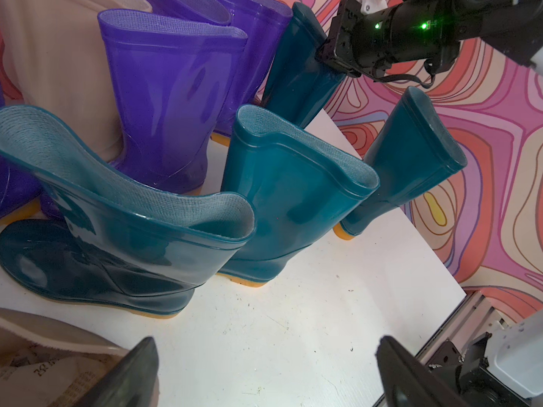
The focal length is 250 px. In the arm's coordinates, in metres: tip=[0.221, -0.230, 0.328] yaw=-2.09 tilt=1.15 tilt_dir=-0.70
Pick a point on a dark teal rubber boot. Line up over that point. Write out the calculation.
Dark teal rubber boot: pixel (302, 182)
Spot straight below the gripper: (176, 396)
Gap right in the picture ~ 0.070 m
Gap up in the picture ~ 0.167 m
Picture right, in the arm's axes = (cos(yaw), sin(yaw)) = (cos(-2.09), sin(-2.09)) = (-0.496, -0.868)
Picture up, in the arm's axes = (-sin(yaw), cos(yaw)) = (0.868, -0.496)
Move = gap right * picture right + gap up * picture up = 0.070 * (-0.496, -0.868) + 0.167 * (0.868, -0.496) = (0.110, -0.144) m
Goal = tip + move = (0.221, -0.230) + (0.110, -0.144) = (0.331, -0.374) m
Length of the move = sqrt(0.110**2 + (-0.144)**2) = 0.181 m
Already lined up (within 0.02 m)? 0.181 >= 0.02, so no
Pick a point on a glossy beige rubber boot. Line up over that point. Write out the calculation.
Glossy beige rubber boot: pixel (47, 15)
Spot straight below the gripper: (176, 396)
Gap right in the picture ~ -0.220 m
Gap up in the picture ~ 0.300 m
Picture right, in the arm's axes = (cos(yaw), sin(yaw)) = (cos(-2.09), sin(-2.09)) = (-0.496, -0.868)
Picture up, in the arm's axes = (-sin(yaw), cos(yaw)) = (0.868, -0.496)
Move = gap right * picture right + gap up * picture up = -0.220 * (-0.496, -0.868) + 0.300 * (0.868, -0.496) = (0.370, 0.042) m
Goal = tip + move = (0.221, -0.230) + (0.370, 0.042) = (0.591, -0.188) m
Length of the move = sqrt(0.370**2 + 0.042**2) = 0.372 m
Already lined up (within 0.02 m)? 0.372 >= 0.02, so no
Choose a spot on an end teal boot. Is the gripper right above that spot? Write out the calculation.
End teal boot: pixel (416, 155)
Spot straight below the gripper: (176, 396)
Gap right in the picture ~ 0.274 m
Gap up in the picture ~ 0.279 m
Picture right, in the arm's axes = (cos(yaw), sin(yaw)) = (cos(-2.09), sin(-2.09)) = (-0.496, -0.868)
Picture up, in the arm's axes = (-sin(yaw), cos(yaw)) = (0.868, -0.496)
Move = gap right * picture right + gap up * picture up = 0.274 * (-0.496, -0.868) + 0.279 * (0.868, -0.496) = (0.106, -0.376) m
Goal = tip + move = (0.221, -0.230) + (0.106, -0.376) = (0.327, -0.606) m
Length of the move = sqrt(0.106**2 + (-0.376)**2) = 0.391 m
Lined up (within 0.02 m)? 0.391 >= 0.02, so no
